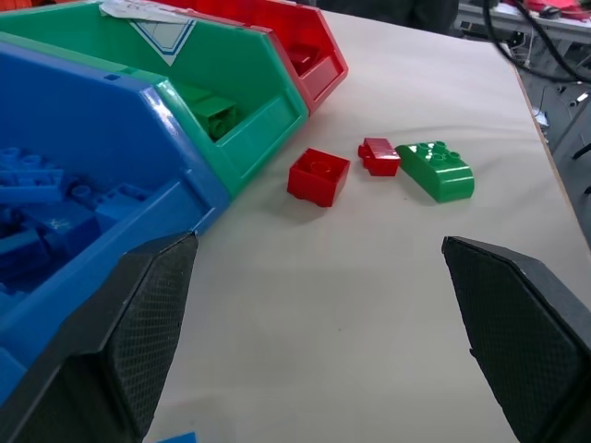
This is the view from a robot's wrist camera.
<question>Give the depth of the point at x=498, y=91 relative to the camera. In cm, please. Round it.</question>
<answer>45cm.</answer>
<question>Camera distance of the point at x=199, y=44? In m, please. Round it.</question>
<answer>0.27m.</answer>
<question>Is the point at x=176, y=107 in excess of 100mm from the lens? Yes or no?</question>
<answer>Yes.</answer>
